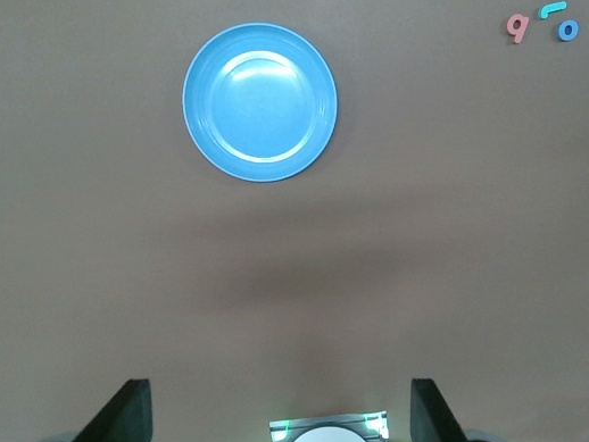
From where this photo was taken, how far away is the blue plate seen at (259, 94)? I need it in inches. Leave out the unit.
22.7
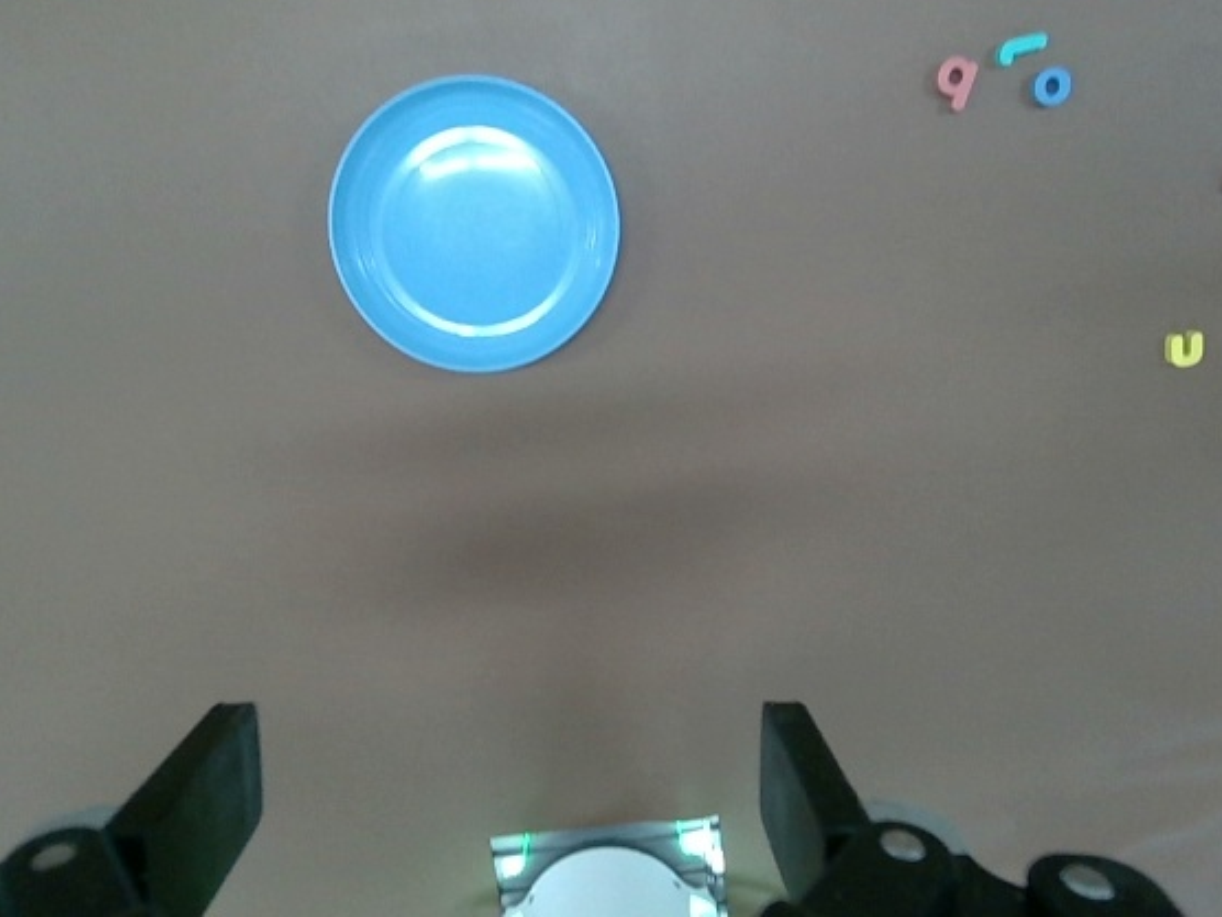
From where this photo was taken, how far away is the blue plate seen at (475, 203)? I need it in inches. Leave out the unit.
23.3
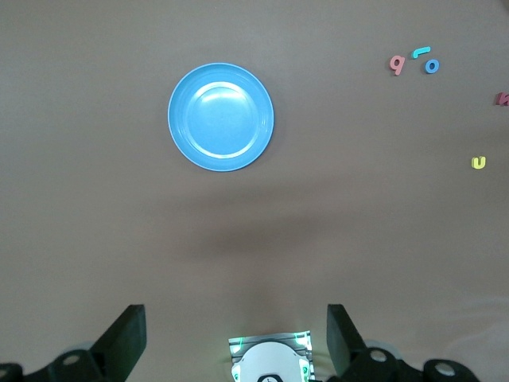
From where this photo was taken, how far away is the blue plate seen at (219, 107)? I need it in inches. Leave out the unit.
23.1
